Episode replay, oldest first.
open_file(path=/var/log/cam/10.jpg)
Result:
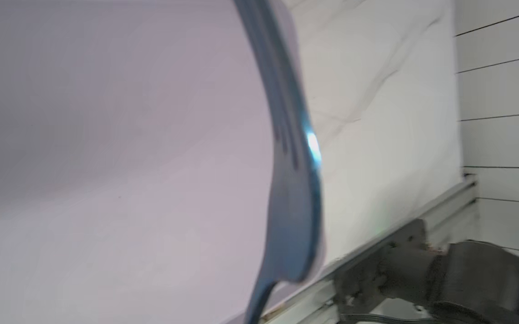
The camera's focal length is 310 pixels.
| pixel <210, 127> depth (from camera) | 10.3 inches |
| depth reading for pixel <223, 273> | 10.8 inches |
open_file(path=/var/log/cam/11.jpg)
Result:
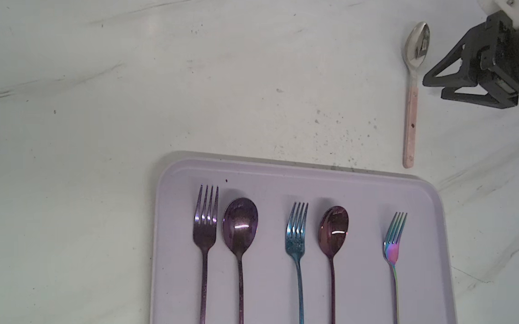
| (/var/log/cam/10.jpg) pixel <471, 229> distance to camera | 25.6 inches |
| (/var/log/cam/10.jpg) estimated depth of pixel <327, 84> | 14.3 inches |
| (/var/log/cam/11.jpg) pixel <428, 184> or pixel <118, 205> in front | Pixel <118, 205> |
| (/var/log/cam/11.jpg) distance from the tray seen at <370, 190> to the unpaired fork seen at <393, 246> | 2.8 inches |
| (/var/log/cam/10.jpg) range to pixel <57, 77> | 7.4 inches |
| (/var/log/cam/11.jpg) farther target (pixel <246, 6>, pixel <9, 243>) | Pixel <246, 6> |
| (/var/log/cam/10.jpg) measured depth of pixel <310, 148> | 2.2 inches |
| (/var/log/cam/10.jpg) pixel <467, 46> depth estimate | 22.5 inches |
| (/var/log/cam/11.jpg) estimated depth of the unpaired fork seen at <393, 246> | 16.0 inches |
